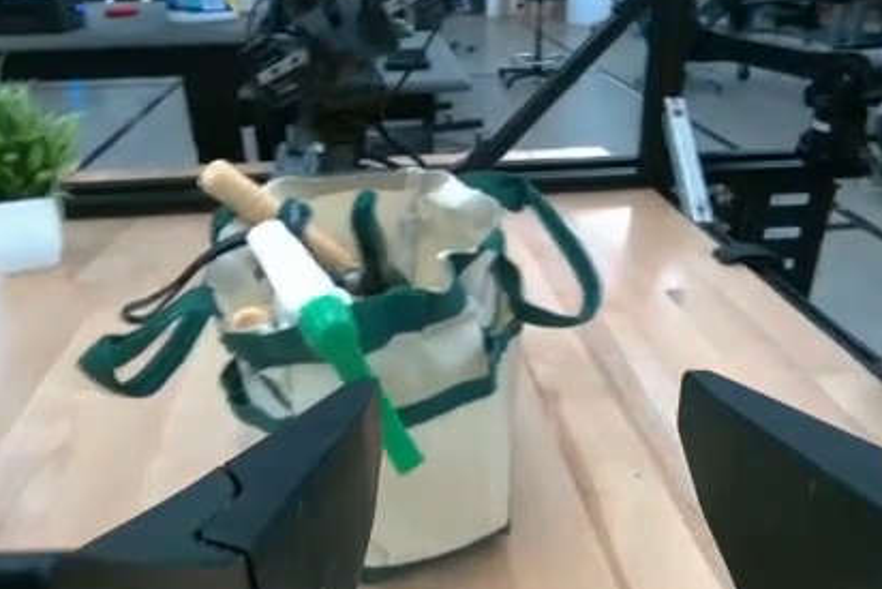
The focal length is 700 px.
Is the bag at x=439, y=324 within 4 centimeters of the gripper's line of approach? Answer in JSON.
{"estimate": false}
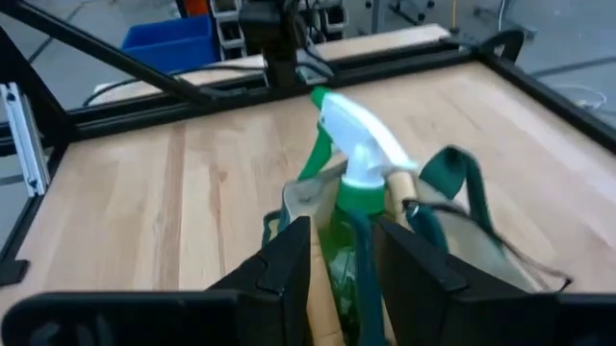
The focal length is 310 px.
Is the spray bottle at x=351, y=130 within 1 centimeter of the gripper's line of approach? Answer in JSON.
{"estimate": false}
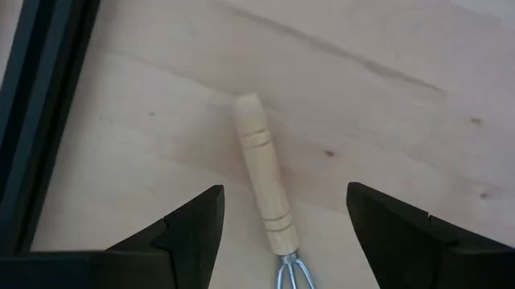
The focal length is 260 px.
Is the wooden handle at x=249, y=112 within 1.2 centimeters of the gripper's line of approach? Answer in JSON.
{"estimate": false}
